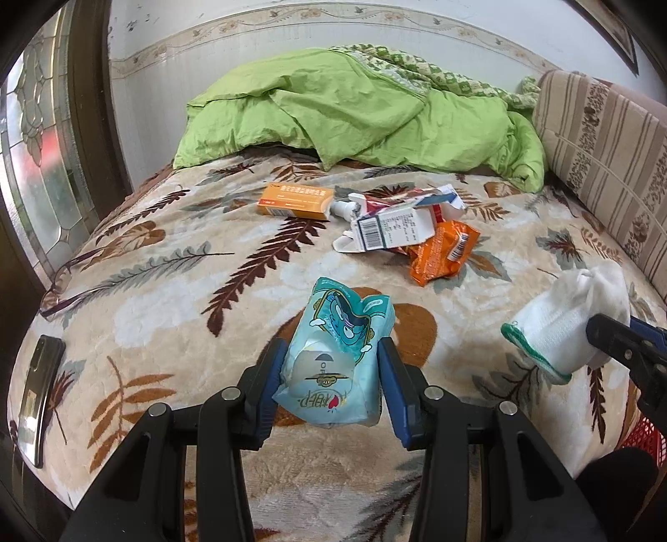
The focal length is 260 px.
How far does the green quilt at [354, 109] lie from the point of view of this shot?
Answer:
~19.3 in
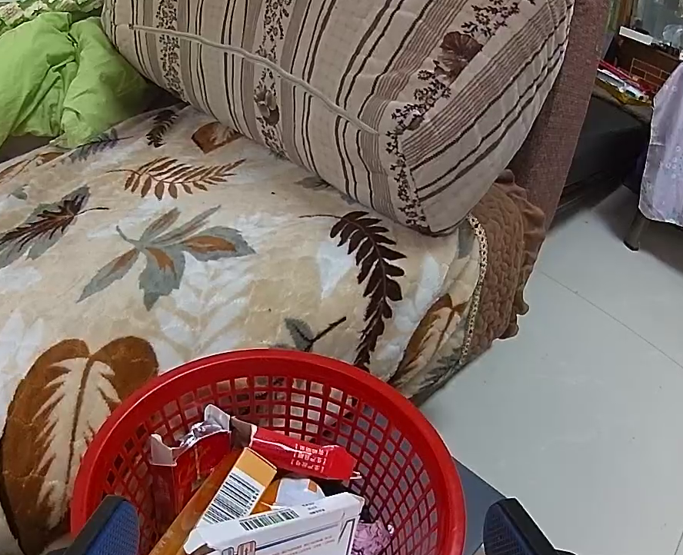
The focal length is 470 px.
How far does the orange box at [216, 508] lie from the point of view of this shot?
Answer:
~9.0 in
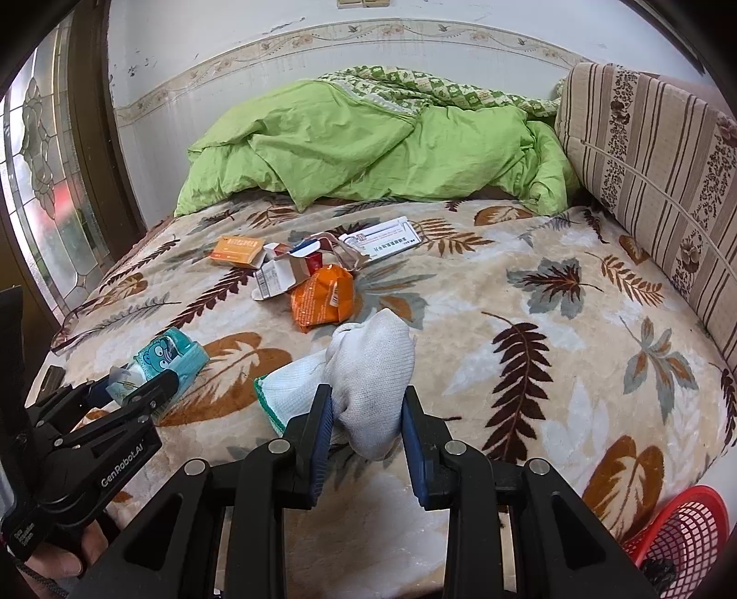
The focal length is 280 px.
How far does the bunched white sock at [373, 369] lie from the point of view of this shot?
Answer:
~4.5 in
